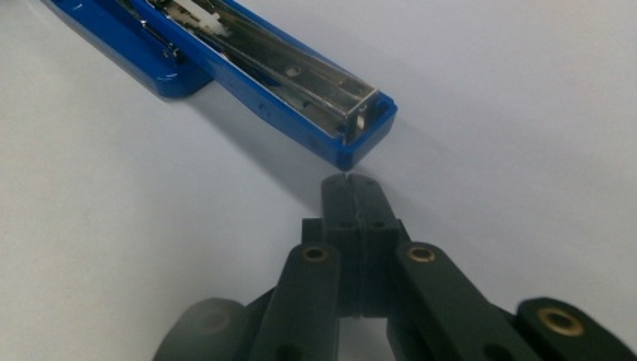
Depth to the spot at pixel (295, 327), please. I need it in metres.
0.051m.
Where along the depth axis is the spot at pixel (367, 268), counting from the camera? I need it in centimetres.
7.7cm.
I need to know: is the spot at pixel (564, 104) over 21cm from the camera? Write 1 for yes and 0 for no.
0
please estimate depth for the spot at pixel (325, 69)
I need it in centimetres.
9.7cm.
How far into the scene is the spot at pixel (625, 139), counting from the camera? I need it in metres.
0.135m.
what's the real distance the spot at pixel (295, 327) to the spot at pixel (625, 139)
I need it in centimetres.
16.1cm.
